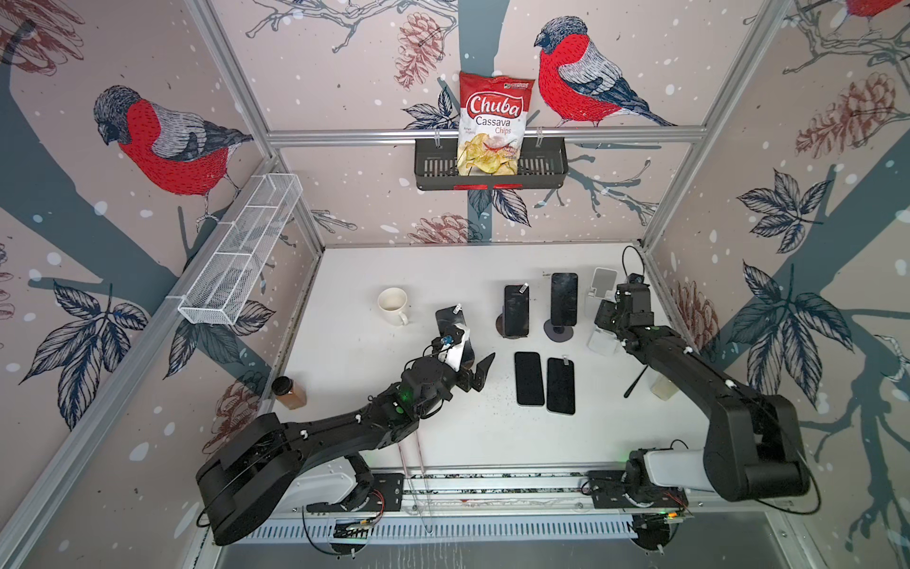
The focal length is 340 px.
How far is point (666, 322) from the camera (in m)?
1.033
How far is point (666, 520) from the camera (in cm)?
70.5
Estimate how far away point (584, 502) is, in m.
0.732
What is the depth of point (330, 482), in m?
0.575
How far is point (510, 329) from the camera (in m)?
0.960
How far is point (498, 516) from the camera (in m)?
0.723
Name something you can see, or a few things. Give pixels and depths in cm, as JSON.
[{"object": "white ceramic mug", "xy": [392, 301], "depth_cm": 100.2}, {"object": "purple-edged black phone", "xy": [516, 304], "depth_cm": 95.7}, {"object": "tall black phone", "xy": [564, 305], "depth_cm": 94.3}, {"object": "grey round base stand", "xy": [559, 333], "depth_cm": 100.4}, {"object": "aluminium front rail", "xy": [564, 493], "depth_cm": 75.7}]
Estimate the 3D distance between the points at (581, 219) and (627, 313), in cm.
58.0
